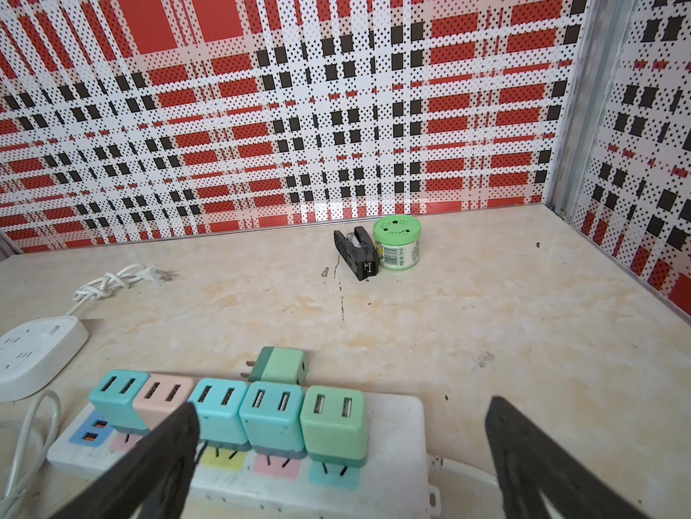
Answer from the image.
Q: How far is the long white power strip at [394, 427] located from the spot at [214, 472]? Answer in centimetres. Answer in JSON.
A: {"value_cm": 13.3}
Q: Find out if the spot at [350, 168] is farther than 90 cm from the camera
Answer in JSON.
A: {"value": false}
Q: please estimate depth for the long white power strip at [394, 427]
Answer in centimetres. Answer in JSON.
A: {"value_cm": 21.6}
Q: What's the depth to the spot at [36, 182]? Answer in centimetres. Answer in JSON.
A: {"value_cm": 59.5}
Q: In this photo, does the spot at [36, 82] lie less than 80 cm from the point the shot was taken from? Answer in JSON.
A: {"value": true}
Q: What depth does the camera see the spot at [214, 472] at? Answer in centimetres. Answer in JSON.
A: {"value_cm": 20.7}
